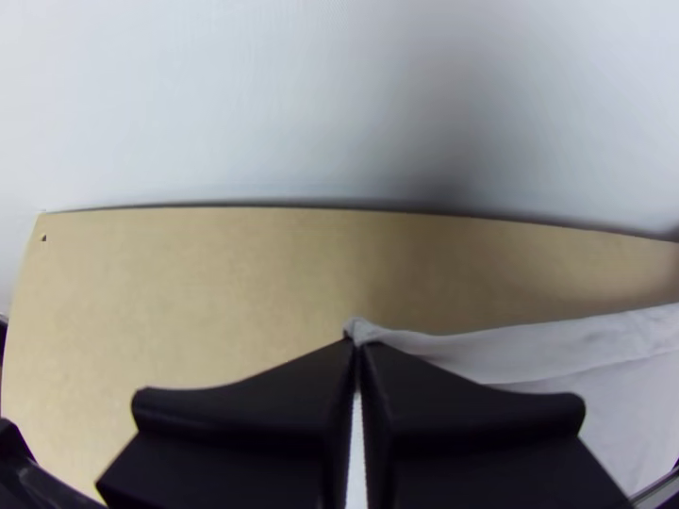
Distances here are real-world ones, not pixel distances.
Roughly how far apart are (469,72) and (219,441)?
0.661 feet

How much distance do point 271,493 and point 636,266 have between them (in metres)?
0.42

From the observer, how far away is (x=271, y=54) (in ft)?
0.47

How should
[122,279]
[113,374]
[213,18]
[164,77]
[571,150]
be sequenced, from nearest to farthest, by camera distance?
[213,18], [164,77], [113,374], [122,279], [571,150]

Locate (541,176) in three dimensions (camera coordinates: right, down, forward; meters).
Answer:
(0.180, -0.071, 0.246)

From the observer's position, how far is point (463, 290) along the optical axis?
0.22 m

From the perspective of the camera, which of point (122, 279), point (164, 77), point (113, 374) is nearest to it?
point (164, 77)

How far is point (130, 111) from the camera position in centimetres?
15.5

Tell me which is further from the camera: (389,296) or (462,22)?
(389,296)

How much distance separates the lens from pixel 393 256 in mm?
228

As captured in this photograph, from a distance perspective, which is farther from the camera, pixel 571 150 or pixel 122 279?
pixel 571 150

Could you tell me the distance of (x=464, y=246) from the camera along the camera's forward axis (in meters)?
0.24

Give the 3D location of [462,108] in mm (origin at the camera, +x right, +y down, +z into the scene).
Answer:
(78, -94, 184)

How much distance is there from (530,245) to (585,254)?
0.08 meters

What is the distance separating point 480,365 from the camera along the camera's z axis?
0.649 feet

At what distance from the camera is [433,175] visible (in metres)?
0.24

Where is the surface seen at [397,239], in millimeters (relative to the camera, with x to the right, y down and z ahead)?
(42, -11, 234)

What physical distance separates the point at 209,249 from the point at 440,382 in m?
0.19

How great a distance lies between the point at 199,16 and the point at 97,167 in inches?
5.56

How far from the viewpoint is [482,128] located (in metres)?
0.20

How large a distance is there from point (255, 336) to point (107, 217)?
16.1 centimetres

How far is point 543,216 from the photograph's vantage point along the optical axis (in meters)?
0.30

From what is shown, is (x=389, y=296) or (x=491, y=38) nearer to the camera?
(x=491, y=38)
